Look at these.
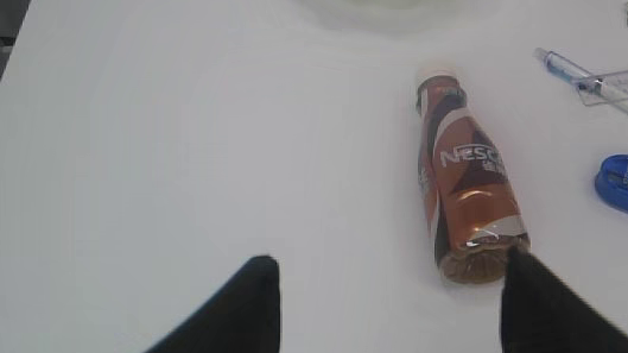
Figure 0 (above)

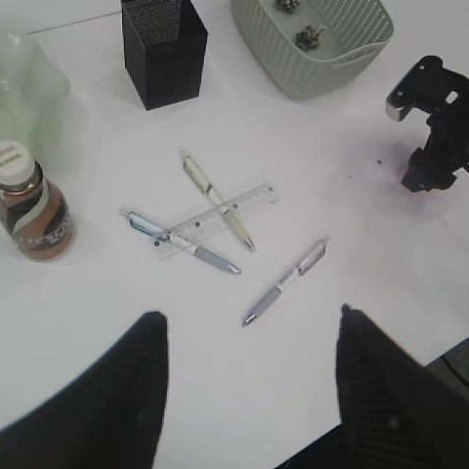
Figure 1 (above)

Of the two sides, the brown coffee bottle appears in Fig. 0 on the right.
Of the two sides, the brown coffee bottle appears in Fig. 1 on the left.
